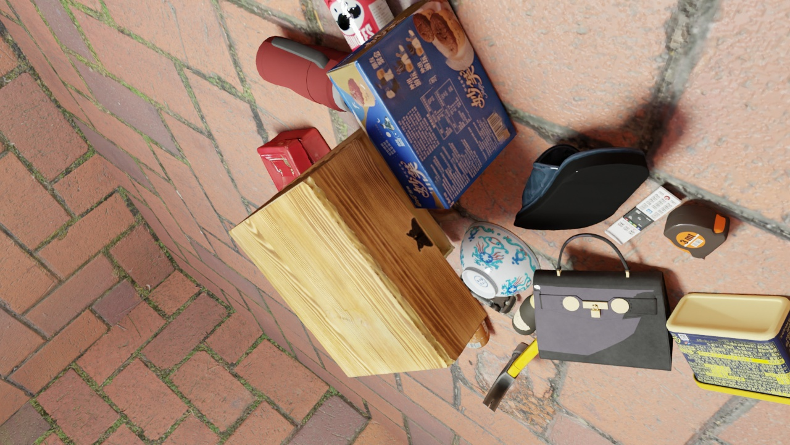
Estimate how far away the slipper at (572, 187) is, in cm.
67.6
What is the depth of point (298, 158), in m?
1.093
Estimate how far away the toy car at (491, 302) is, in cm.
103.5
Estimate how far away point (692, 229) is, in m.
0.612
